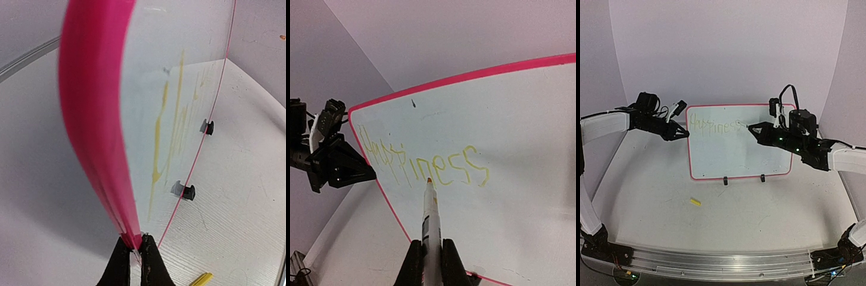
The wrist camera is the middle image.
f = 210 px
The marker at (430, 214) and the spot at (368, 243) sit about 46.3 centimetres from each other.
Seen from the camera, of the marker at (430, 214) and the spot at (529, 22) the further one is the spot at (529, 22).
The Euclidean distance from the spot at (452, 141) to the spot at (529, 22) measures 37.0 centimetres.
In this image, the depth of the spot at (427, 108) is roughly 19.0 centimetres.
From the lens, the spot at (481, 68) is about 54.0 centimetres away.
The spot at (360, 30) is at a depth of 65.1 centimetres.
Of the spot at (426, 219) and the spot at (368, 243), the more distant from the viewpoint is the spot at (368, 243).
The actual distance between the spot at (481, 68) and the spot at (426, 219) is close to 51.7 centimetres.
